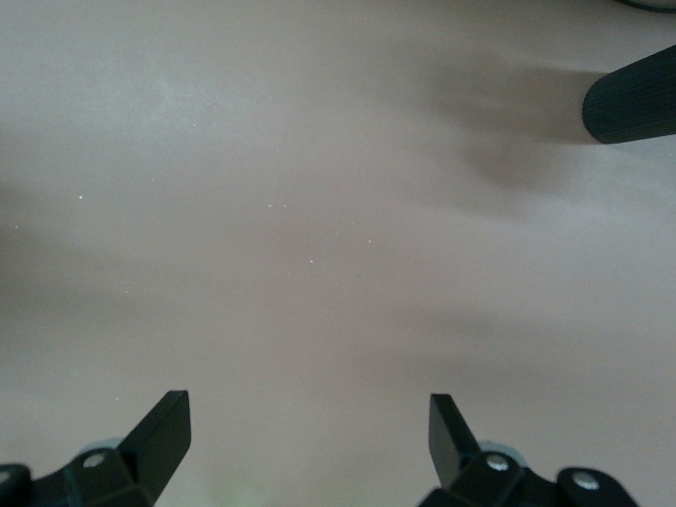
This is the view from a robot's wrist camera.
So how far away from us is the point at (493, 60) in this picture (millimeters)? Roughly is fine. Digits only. 554
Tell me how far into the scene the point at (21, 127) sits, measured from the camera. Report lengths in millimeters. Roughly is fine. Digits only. 555
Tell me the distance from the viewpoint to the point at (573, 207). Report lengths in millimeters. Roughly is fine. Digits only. 589
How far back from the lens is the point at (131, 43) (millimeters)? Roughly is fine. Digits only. 541
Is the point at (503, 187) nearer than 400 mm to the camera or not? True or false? False
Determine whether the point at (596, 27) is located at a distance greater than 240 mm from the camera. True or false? True
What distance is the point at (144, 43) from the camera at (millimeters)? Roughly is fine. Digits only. 542
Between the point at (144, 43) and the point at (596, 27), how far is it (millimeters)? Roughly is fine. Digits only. 610
